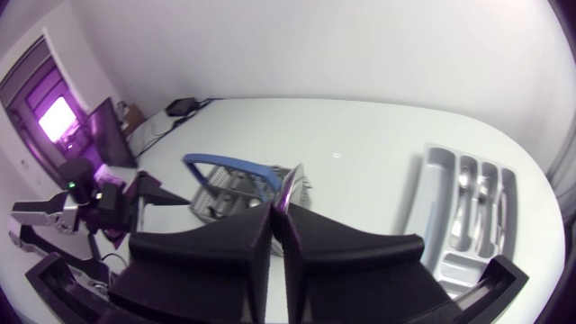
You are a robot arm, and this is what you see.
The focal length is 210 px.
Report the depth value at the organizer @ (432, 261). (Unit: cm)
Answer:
26 cm
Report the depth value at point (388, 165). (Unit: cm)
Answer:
46 cm
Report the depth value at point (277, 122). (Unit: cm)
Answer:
73 cm
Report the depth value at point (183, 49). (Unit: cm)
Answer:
89 cm
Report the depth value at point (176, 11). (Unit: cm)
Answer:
71 cm
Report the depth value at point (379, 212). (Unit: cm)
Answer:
38 cm
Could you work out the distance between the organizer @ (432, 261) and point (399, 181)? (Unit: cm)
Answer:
21 cm
